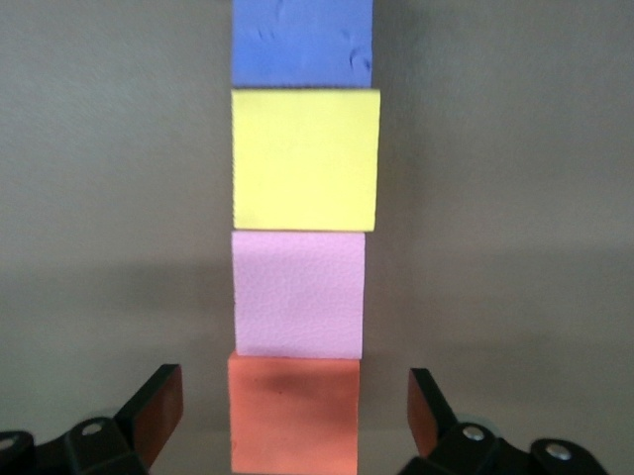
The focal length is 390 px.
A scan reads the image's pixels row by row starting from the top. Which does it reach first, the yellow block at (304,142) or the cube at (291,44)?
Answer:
the cube
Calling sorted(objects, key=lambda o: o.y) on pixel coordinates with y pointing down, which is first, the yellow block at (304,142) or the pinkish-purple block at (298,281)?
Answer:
the yellow block
